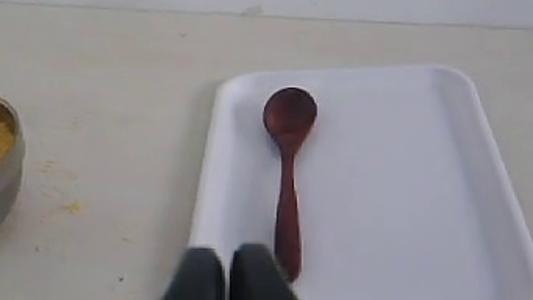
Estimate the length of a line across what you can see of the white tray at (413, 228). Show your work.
Physical size ≈ 19.5 cm
Edges: (199, 196), (515, 196)
Size in the image = 515 − 199 = 316 px
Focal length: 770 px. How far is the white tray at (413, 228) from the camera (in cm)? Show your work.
Distance = focal length × physical size / size in the image = 770 × 19.5 / 316 = 47.5 cm
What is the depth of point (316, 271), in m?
0.445
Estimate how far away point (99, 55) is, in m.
0.699
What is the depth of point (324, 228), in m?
0.476
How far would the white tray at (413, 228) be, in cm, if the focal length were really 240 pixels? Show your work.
Distance = focal length × physical size / size in the image = 240 × 19.5 / 316 = 14.8 cm
